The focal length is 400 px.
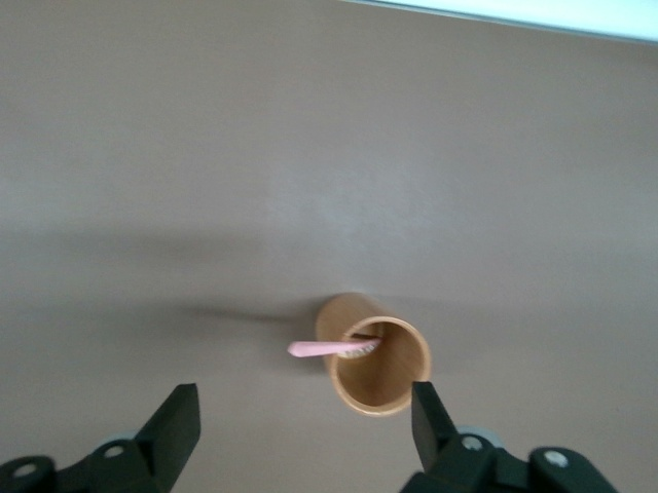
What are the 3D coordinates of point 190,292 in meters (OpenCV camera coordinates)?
(-0.145, 0.045, 0.408)

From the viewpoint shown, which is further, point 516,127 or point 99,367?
point 516,127

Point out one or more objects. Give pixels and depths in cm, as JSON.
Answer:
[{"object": "pink chopstick", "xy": [331, 348], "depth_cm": 28.2}, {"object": "orange-brown cup", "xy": [377, 366], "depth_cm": 38.8}]

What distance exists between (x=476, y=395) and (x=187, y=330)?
1.083 feet

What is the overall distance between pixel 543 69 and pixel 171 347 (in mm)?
502

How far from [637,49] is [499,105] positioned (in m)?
0.178

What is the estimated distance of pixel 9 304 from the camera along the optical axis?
38.7 cm

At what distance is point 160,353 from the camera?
0.408m

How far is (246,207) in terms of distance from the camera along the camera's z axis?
409mm

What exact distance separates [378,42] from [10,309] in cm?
45.7

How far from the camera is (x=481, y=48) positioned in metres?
0.426

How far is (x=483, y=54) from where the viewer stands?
1.400 ft

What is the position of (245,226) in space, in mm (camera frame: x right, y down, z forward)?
(-89, -22, 410)

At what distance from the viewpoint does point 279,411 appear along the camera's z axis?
42.8cm

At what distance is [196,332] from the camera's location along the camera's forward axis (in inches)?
16.20

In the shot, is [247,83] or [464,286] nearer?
[247,83]

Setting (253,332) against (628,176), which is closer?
(253,332)

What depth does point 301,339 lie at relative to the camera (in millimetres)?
426
